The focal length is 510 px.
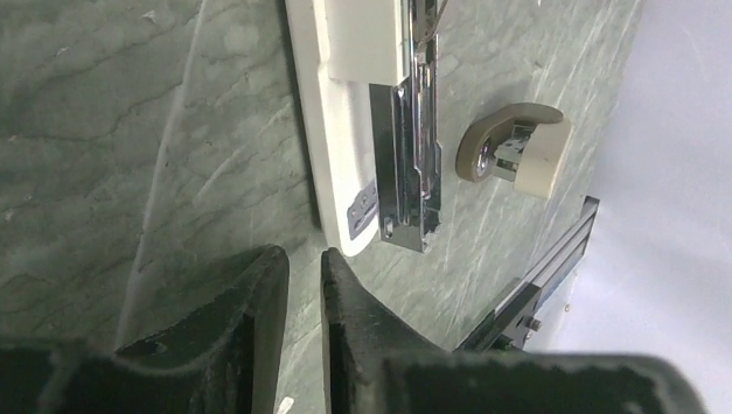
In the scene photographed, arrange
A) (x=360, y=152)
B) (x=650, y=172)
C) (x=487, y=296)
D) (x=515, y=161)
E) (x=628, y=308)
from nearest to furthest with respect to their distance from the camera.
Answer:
(x=360, y=152)
(x=515, y=161)
(x=487, y=296)
(x=650, y=172)
(x=628, y=308)

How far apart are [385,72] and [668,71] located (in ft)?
1.603

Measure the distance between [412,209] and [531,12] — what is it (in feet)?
0.475

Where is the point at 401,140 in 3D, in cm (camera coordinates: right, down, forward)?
(1.0, -1.9, 14.7)

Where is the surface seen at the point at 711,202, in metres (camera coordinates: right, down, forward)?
(0.336, -0.005, 0.521)

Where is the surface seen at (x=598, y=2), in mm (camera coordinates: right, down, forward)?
(148, -131, 333)

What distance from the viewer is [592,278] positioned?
2.032 feet

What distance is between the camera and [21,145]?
0.269ft

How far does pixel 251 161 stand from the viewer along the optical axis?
12.9 cm

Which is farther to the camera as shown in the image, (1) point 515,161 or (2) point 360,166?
(1) point 515,161

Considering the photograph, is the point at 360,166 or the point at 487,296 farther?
the point at 487,296

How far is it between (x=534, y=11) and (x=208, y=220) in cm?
20.0

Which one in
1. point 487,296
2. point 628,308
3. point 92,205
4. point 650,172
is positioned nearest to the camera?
point 92,205

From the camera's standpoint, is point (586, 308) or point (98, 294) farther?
point (586, 308)

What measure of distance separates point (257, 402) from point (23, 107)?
6.8 centimetres

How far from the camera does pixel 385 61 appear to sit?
118 mm

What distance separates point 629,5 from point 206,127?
403 mm

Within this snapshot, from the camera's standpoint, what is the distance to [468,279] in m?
0.309

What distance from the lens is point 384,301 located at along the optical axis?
22.4 cm

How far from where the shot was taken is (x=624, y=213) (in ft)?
1.885

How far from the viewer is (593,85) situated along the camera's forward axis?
0.398 meters

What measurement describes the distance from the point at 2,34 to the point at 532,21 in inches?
9.23

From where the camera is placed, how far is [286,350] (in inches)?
6.82
